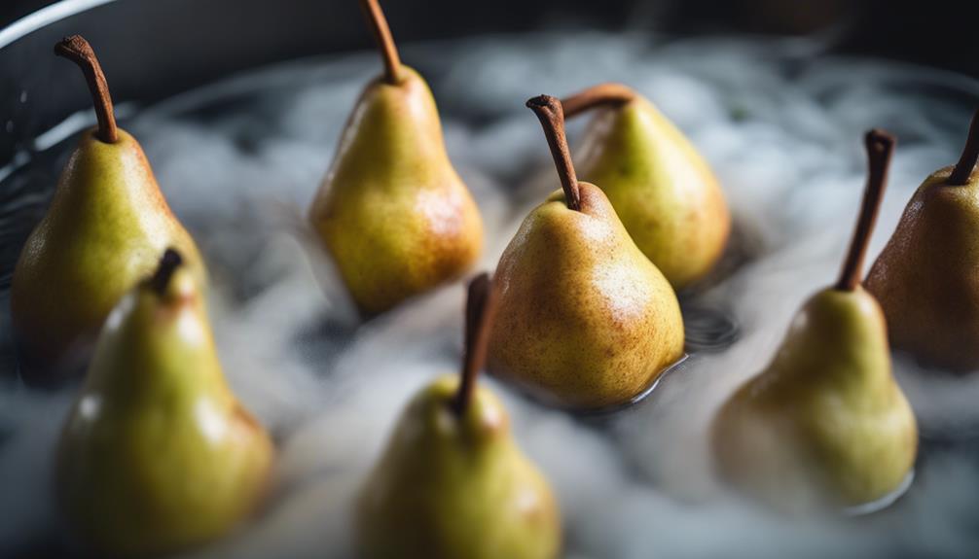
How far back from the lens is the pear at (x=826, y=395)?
About 46.0 cm from the camera.
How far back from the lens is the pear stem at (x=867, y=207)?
About 44.4 cm from the camera.
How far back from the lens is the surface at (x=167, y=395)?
About 43.9 cm from the camera.
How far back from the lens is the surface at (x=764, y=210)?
About 63.6 cm from the camera.
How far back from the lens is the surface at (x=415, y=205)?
About 55.7 cm from the camera.
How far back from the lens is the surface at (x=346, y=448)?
About 49.5 cm from the camera.
